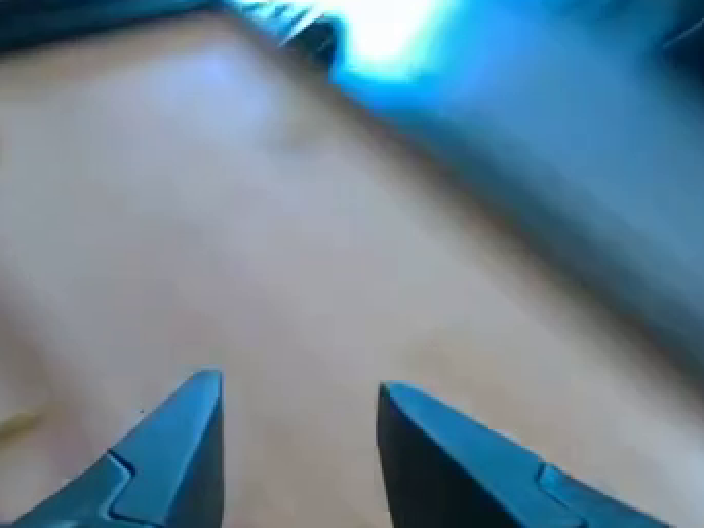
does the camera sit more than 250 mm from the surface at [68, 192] Yes
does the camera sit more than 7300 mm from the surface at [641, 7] No
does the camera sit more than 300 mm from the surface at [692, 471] Yes
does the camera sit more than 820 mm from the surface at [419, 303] No
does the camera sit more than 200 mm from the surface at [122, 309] Yes
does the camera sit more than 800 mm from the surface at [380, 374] No
